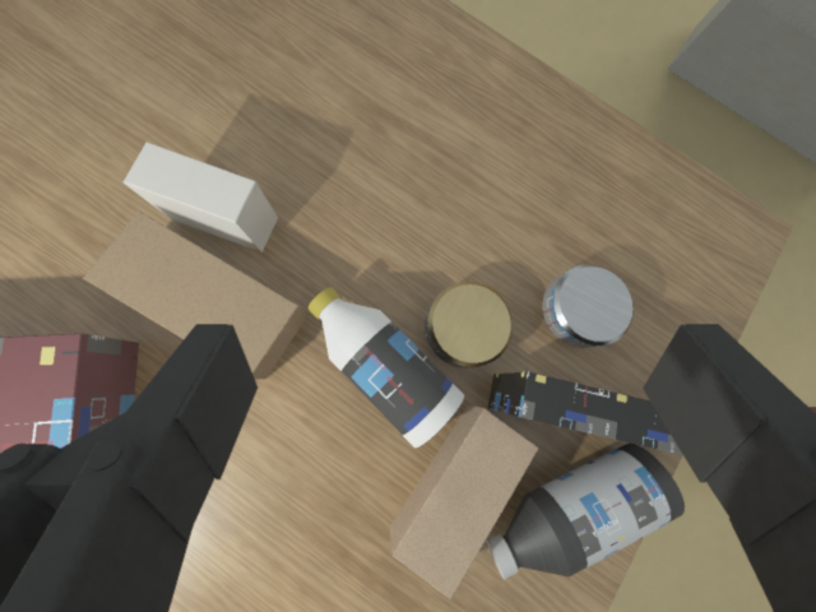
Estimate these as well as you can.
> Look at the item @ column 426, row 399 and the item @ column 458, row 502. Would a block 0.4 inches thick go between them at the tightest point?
Yes.
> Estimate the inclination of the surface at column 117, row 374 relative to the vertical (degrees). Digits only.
0
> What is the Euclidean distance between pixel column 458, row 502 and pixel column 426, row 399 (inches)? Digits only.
3.4
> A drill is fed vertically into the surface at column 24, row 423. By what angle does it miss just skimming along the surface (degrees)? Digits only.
90
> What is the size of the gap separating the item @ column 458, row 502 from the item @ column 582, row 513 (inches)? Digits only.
0.6
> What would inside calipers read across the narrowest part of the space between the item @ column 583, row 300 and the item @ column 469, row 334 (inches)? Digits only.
1.8
